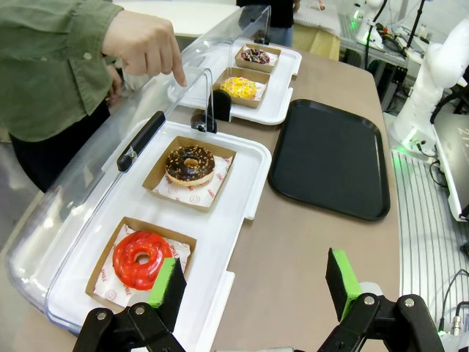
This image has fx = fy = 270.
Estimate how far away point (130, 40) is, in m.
0.264
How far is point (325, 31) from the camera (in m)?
1.178
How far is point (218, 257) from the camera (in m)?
0.405
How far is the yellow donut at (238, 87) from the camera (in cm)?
71.5
